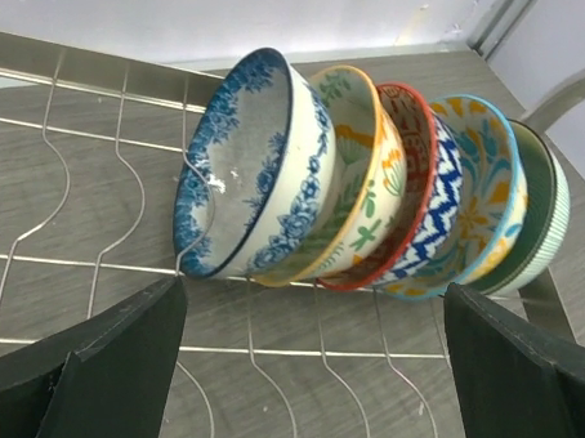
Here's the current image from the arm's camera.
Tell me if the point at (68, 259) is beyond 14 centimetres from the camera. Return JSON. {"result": true}
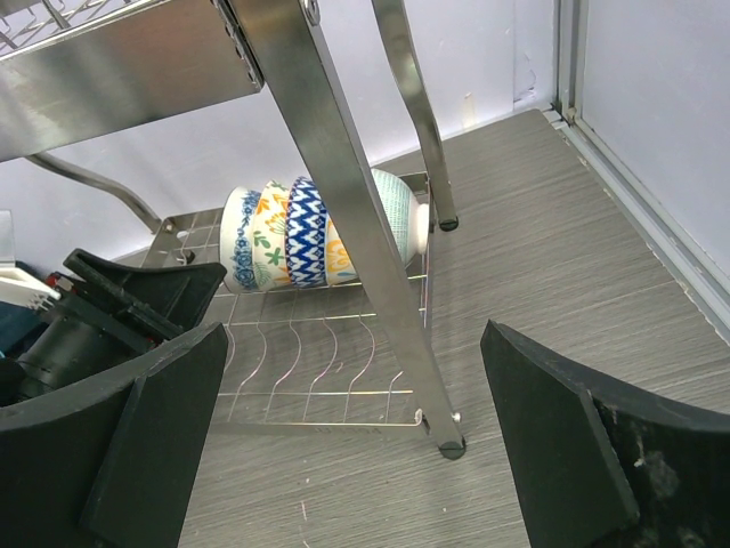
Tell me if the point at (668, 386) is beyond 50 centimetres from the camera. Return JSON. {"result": false}
